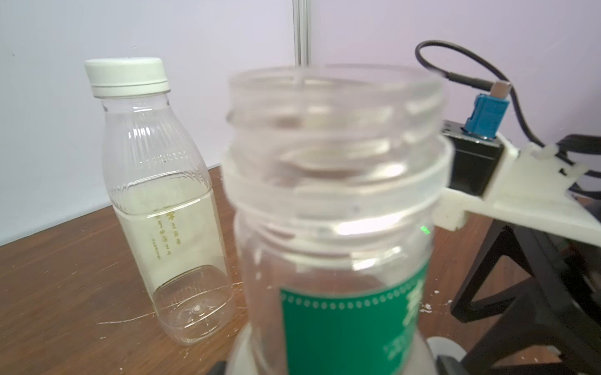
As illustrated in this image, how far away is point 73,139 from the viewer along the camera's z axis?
0.444m

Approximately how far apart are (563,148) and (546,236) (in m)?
0.047

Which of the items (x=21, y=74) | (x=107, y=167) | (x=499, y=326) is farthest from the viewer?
(x=21, y=74)

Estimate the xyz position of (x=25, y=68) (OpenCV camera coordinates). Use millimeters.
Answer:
(-345, -140, 395)

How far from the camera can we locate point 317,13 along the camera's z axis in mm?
688

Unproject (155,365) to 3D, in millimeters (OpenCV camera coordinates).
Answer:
(-114, 133, 224)

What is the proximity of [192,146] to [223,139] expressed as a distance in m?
0.450

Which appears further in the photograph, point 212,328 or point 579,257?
point 212,328

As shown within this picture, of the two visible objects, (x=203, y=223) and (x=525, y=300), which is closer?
(x=525, y=300)

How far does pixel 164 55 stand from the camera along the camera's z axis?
1.693ft

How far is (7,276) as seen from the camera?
333 mm

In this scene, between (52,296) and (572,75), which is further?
(572,75)

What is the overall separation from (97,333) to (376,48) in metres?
0.644

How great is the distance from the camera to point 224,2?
22.64 inches

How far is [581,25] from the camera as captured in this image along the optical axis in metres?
0.410

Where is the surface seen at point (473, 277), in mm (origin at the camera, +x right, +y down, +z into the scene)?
(124, 61, 189)

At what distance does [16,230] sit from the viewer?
16.28 inches

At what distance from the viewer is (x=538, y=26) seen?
1.451 feet

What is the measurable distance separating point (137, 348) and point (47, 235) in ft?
0.885

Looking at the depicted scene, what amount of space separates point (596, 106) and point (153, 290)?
64.2 cm

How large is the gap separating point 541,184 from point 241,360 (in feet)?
0.499

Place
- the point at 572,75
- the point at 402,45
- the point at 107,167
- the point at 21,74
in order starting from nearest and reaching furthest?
the point at 107,167
the point at 21,74
the point at 572,75
the point at 402,45

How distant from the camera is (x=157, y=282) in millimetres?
211
